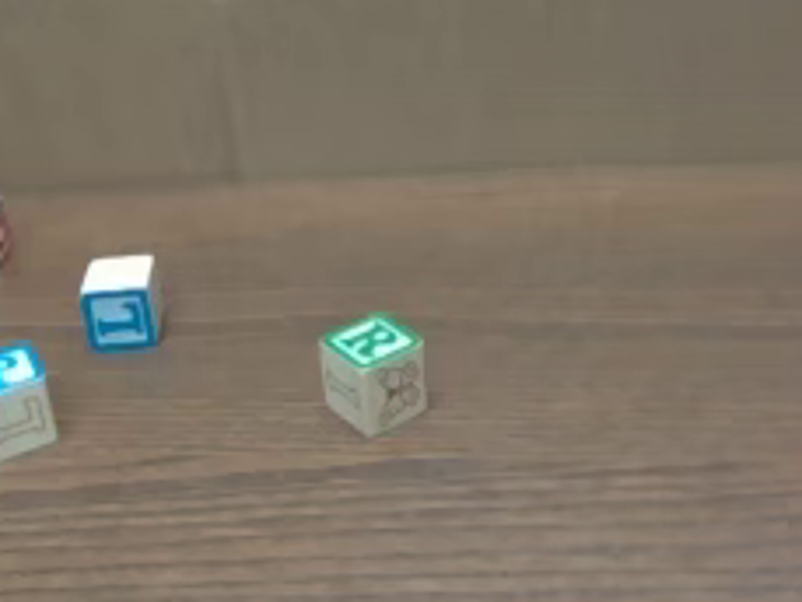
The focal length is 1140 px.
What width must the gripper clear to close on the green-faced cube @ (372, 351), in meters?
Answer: Around 0.038 meters across.
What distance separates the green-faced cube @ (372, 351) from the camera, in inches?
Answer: It's roughly 16.4 inches from the lens.
